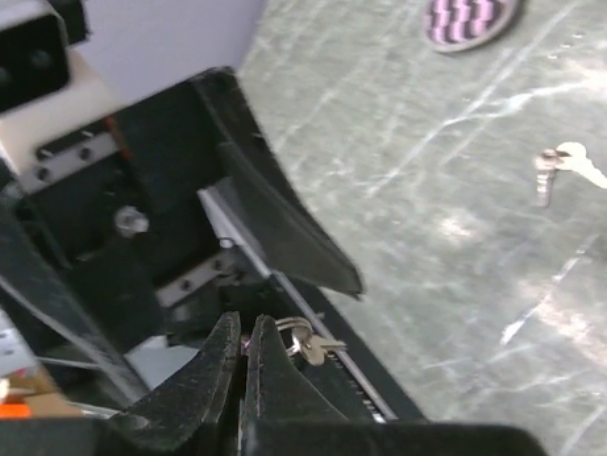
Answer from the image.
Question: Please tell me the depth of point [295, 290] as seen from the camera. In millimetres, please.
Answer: About 615 millimetres.

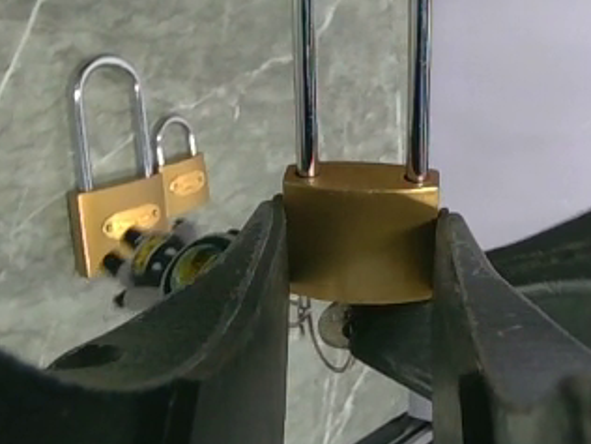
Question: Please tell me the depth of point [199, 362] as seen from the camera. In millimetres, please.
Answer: About 78 millimetres.

